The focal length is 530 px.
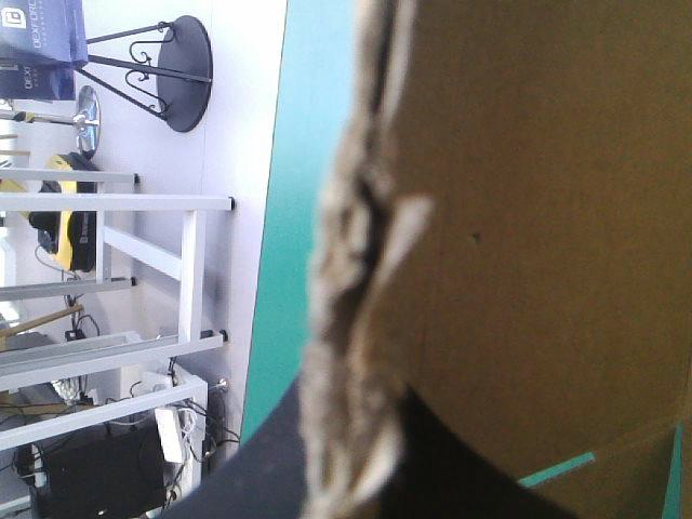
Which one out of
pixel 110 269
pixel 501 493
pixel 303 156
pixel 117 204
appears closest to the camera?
pixel 501 493

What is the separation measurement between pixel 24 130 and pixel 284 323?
5.613 meters

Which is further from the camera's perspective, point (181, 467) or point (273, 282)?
point (181, 467)

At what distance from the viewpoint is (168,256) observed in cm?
308.4

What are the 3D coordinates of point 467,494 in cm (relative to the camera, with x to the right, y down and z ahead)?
(1.4, 3.0, 6.1)

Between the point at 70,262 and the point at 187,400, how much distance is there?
209.9 centimetres

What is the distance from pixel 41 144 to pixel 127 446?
141.50 inches

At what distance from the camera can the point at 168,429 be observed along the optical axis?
277.5cm

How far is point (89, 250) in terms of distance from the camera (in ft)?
14.275

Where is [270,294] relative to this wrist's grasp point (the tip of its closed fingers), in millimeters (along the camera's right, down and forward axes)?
(-74, 31, 424)

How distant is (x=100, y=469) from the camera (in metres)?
2.659

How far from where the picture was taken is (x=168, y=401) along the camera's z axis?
2692mm

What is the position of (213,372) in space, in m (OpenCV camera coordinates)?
(-0.696, 0.759, 2.915)

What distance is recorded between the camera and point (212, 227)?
290.8 centimetres

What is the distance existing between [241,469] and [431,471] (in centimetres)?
2.4

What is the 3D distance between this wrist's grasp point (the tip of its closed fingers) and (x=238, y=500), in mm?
60

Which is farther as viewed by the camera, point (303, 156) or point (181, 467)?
point (181, 467)

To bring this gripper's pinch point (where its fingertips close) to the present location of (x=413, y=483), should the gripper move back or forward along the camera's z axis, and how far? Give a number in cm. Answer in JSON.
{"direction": "back", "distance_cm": 5.6}

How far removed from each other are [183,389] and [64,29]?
1.926 meters

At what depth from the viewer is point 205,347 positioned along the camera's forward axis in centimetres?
284.2

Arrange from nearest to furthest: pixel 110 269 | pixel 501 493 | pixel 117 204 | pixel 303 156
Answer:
pixel 501 493
pixel 303 156
pixel 117 204
pixel 110 269

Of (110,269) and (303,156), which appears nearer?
(303,156)

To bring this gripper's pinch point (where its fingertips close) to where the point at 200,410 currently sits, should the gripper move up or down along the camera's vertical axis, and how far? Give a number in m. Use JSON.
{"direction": "down", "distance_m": 0.900}

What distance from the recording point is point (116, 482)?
271.9 cm

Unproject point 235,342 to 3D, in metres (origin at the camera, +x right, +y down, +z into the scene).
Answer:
(-0.550, 0.565, 2.763)

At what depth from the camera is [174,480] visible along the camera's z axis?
2.887 meters

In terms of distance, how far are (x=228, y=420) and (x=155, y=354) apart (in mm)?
516
